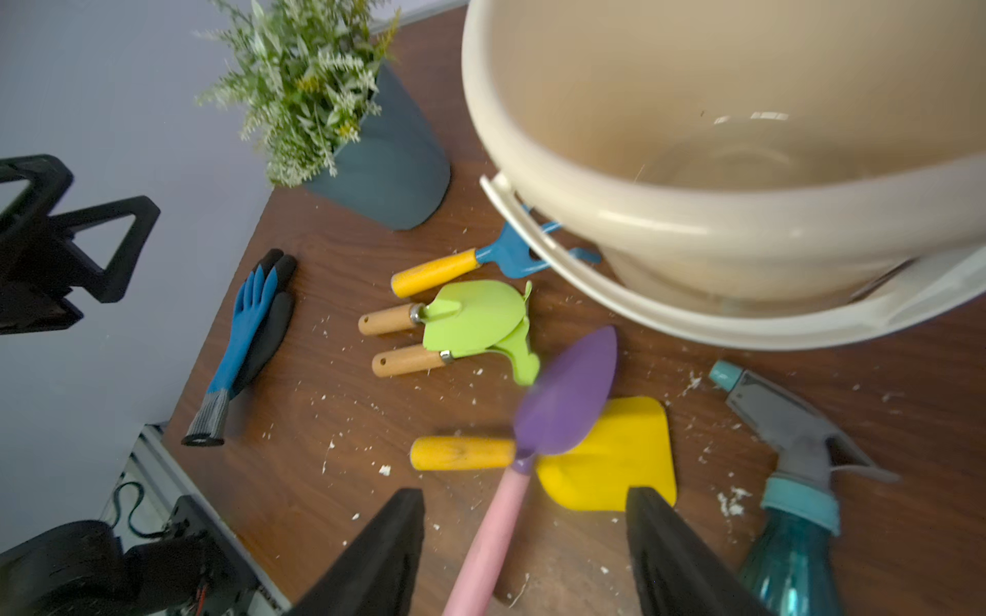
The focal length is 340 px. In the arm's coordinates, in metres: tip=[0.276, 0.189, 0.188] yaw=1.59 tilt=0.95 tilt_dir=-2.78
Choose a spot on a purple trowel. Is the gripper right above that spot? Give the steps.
Purple trowel: pixel (566, 394)
Where the gripper would land: (618, 486)
Gap right in the picture ≈ -0.025 m
Gap up in the picture ≈ 0.056 m
Picture right, in the arm's axes = (cos(yaw), sin(yaw)) = (cos(1.59), sin(1.59)) = (-0.019, 1.000)
Picture up, in the arm's axes = (-sin(yaw), cos(yaw)) = (-1.000, -0.019)
Move = gap right * picture right + gap up * picture up = -0.025 * (-0.019, 1.000) + 0.056 * (-1.000, -0.019) = (-0.056, -0.026) m
New position = tip + move = (0.276, 0.189) + (-0.056, -0.026) = (0.220, 0.163) m
Distance to move = sqrt((-0.056)^2 + (-0.026)^2) = 0.062 m
Lined up (within 0.02 m)? 0.062 >= 0.02, so no
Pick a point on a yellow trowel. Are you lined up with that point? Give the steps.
Yellow trowel: pixel (613, 453)
Where the gripper would land: (618, 486)
Gap right in the picture ≈ 0.002 m
Gap up in the picture ≈ 0.019 m
Picture right, in the arm's axes = (cos(yaw), sin(yaw)) = (cos(1.59), sin(1.59)) = (-0.019, 1.000)
Picture up, in the arm's axes = (-sin(yaw), cos(yaw)) = (-1.000, -0.019)
Move = gap right * picture right + gap up * picture up = 0.002 * (-0.019, 1.000) + 0.019 * (-1.000, -0.019) = (-0.019, 0.002) m
New position = tip + move = (0.276, 0.189) + (-0.019, 0.002) = (0.257, 0.191) m
Distance to move = sqrt((-0.019)^2 + 0.002^2) = 0.019 m
Lined up (within 0.02 m)? 0.019 < 0.02, so yes
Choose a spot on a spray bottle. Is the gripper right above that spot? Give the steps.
Spray bottle: pixel (795, 533)
Where the gripper would land: (618, 486)
Gap right in the picture ≈ 0.091 m
Gap up in the picture ≈ -0.019 m
Picture right, in the arm's axes = (cos(yaw), sin(yaw)) = (cos(1.59), sin(1.59)) = (-0.019, 1.000)
Picture up, in the arm's axes = (-sin(yaw), cos(yaw)) = (-1.000, -0.019)
Move = gap right * picture right + gap up * picture up = 0.091 * (-0.019, 1.000) + (-0.019) * (-1.000, -0.019) = (0.017, 0.091) m
New position = tip + move = (0.276, 0.189) + (0.017, 0.091) = (0.293, 0.280) m
Distance to move = sqrt(0.017^2 + 0.091^2) = 0.093 m
Lined up (within 0.02 m)? 0.093 >= 0.02, so no
